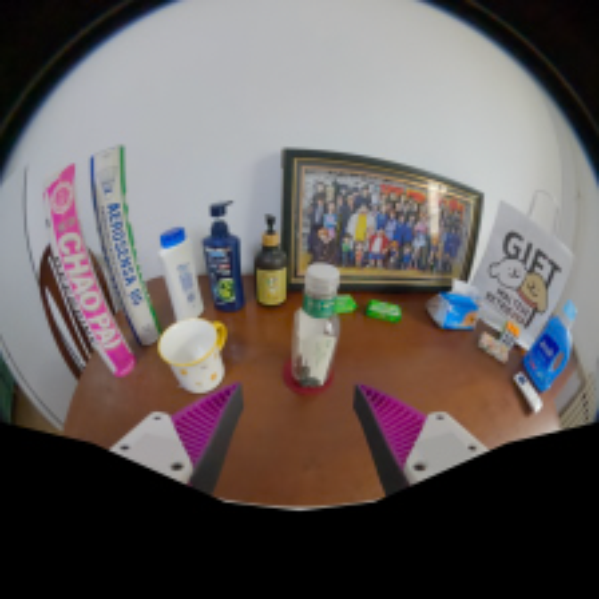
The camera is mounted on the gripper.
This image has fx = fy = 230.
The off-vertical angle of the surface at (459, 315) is 28 deg.
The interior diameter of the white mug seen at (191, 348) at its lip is 0.090 m.
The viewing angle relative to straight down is 54 deg.
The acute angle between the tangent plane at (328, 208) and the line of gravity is 12 deg.
